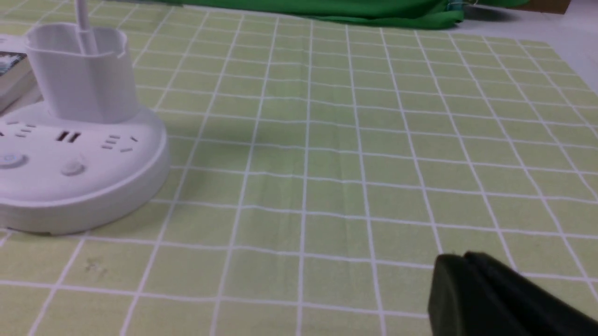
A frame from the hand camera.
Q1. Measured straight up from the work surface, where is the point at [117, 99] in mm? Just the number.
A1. 52

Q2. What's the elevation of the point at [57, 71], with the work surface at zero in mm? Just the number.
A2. 73

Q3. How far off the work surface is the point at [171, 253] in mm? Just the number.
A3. 0

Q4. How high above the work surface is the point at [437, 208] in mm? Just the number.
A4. 0

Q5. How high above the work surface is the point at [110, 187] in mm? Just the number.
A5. 27

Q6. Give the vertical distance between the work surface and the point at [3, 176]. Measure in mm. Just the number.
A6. 32

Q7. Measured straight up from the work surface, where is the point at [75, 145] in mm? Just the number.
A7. 32

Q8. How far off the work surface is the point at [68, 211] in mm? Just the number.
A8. 21

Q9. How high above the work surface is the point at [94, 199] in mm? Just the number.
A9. 25

